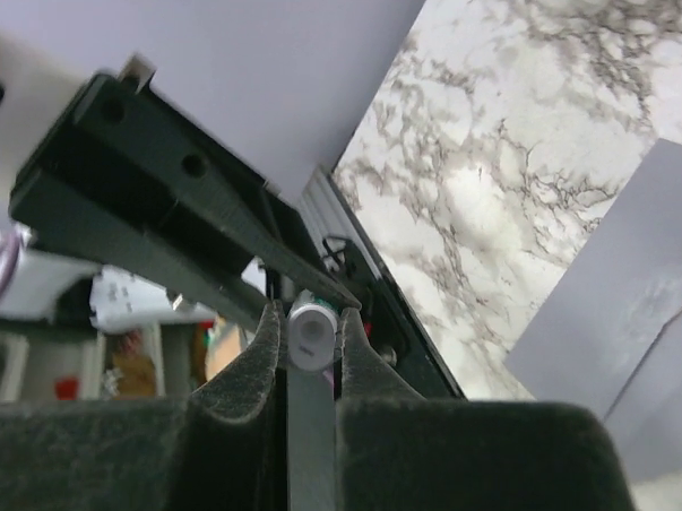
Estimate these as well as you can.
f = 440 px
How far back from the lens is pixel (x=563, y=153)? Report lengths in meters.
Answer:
0.390 meters.
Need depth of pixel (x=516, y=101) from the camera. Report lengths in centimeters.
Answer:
44.4 centimeters.
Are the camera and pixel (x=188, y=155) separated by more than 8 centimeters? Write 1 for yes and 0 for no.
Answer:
1
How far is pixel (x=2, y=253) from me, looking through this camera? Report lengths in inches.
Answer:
15.0 inches.
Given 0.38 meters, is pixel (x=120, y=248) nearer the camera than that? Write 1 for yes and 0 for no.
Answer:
1
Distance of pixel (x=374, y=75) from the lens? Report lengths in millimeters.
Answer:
690 millimeters.
